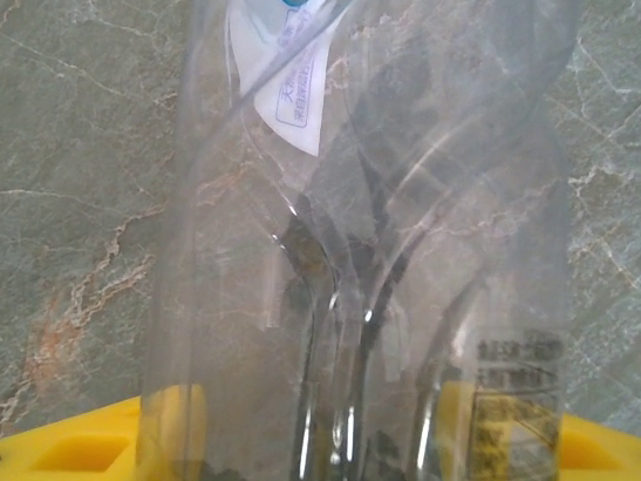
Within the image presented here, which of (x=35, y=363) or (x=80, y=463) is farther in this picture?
(x=35, y=363)

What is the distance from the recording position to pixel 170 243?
0.098 metres

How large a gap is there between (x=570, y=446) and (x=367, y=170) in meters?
0.061

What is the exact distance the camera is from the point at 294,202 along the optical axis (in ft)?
0.316

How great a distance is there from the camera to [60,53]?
3.99 inches

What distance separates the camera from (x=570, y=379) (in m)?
0.096

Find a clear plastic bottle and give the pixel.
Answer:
[367,246]

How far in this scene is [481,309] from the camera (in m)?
0.097

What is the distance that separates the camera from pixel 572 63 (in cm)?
10.1

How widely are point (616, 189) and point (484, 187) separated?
29 millimetres

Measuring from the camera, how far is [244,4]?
10.2 cm

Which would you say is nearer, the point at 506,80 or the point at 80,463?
the point at 80,463

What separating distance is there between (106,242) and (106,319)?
16mm

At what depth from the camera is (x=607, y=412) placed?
9.5 cm

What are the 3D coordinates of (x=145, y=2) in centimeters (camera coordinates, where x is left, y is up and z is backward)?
(3.9, 5.4, -10.2)

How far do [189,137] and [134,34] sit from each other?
2.7cm

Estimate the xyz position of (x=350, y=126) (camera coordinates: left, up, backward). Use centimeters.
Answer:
(-0.7, 2.5, -9.9)
